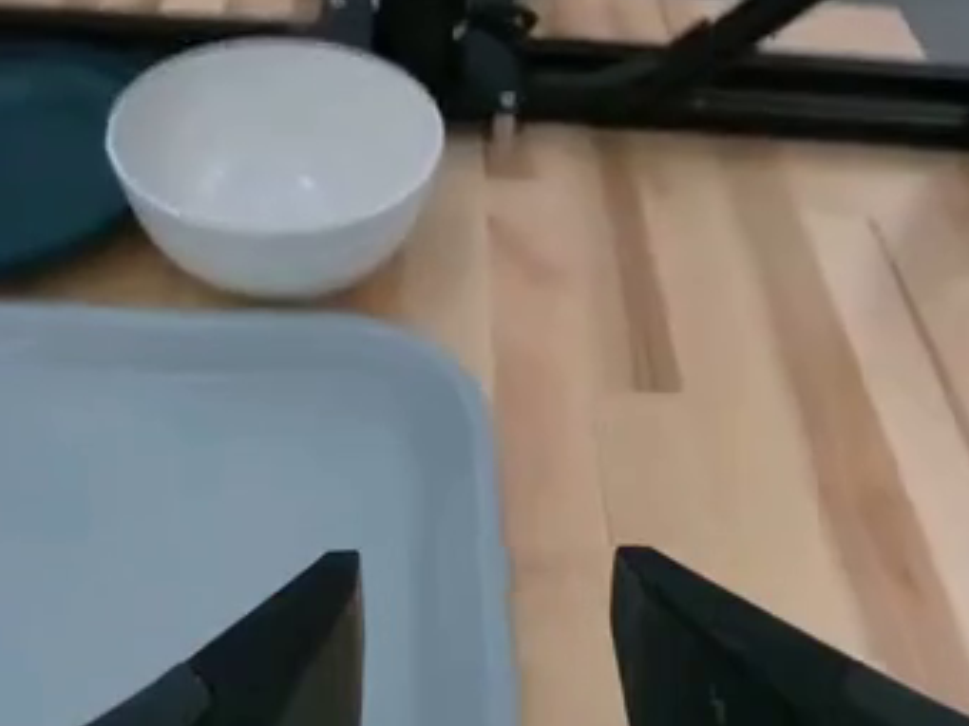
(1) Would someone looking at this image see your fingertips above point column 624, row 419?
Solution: no
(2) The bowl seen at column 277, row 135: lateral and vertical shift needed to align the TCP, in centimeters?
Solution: left: 8.1, then up: 3.7
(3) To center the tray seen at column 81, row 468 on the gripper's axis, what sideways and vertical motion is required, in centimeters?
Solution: left: 14.9, then down: 8.9
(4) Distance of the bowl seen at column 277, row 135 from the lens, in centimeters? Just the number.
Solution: 47.1
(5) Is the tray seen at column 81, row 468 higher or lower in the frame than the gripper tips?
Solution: higher
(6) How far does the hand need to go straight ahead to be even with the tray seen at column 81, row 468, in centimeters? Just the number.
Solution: 25.6
